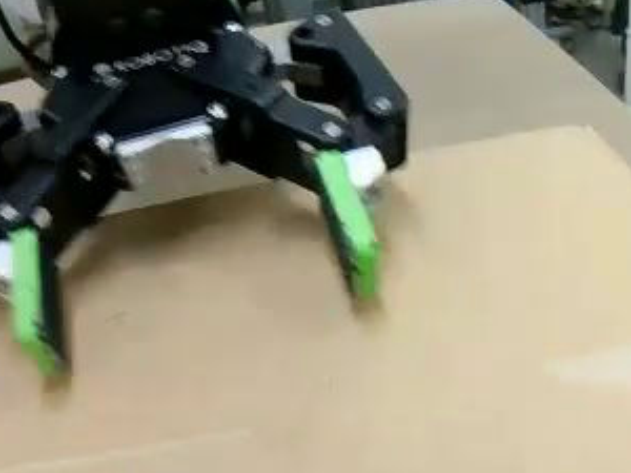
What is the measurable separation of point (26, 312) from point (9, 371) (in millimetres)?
32

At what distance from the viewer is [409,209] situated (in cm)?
26.0

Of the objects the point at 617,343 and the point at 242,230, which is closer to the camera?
the point at 617,343

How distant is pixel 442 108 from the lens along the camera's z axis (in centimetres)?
53.5

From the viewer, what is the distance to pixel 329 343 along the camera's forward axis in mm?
211

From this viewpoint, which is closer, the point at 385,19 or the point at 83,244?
the point at 83,244

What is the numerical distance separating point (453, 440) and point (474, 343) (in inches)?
1.34

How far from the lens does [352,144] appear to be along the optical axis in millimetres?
231

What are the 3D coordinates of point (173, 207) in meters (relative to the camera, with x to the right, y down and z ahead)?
(-0.053, -0.011, 0.282)

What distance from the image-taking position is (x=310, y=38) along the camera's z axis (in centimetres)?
26.1

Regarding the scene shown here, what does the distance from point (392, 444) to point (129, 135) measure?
0.423ft

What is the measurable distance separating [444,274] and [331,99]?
0.259 ft

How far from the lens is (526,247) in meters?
0.234

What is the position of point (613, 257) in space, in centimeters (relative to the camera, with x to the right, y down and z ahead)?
(9.2, 0.6, 22.4)

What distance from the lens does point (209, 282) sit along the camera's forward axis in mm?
242

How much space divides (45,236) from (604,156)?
198 mm

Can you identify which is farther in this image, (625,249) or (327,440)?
(625,249)

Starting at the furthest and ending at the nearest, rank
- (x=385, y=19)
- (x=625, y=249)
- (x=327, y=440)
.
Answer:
1. (x=385, y=19)
2. (x=625, y=249)
3. (x=327, y=440)

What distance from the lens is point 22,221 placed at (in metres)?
0.216

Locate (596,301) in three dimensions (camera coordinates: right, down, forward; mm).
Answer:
(81, 18, 210)

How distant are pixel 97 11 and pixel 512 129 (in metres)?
0.330

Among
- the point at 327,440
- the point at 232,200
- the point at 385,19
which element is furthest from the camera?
the point at 385,19

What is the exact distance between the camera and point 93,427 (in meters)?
0.195
